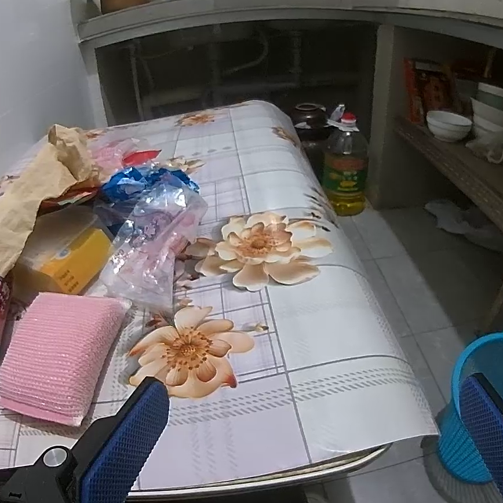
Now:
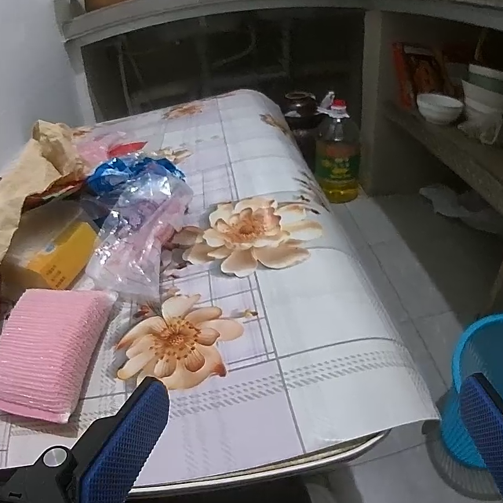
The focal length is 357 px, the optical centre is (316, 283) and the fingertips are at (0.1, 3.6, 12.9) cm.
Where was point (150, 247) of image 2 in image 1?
[164, 258]
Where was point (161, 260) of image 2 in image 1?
[175, 270]
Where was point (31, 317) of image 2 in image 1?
[43, 320]
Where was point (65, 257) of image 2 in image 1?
[78, 262]
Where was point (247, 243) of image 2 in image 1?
[258, 258]
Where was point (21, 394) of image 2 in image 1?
[32, 395]
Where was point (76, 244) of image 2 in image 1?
[90, 251]
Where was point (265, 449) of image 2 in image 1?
[270, 458]
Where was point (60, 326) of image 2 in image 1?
[73, 331]
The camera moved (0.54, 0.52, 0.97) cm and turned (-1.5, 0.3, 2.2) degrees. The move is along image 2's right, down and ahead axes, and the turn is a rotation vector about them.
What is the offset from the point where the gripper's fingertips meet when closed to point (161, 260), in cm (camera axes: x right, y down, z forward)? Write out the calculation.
In image 1: (175, 270)
Lens distortion: too large to triangulate
Depth ≈ 28.3 cm
Right of the camera ≈ -13.2 cm
Down from the camera ≈ -1.9 cm
Offset = (right, down, depth) − fingertips = (-13.2, -1.9, 28.3) − (0.1, 3.6, 12.9) = (-13.3, -5.5, 15.4) cm
Between the fingers? no
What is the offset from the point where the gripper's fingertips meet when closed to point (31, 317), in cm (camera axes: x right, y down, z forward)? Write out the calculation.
In image 1: (43, 320)
Lens distortion: too large to triangulate
Depth ≈ 18.7 cm
Right of the camera ≈ -19.7 cm
Down from the camera ≈ 2.4 cm
Offset = (right, down, depth) − fingertips = (-19.7, 2.4, 18.7) − (0.1, 3.6, 12.9) = (-19.8, -1.2, 5.8) cm
Between the fingers? no
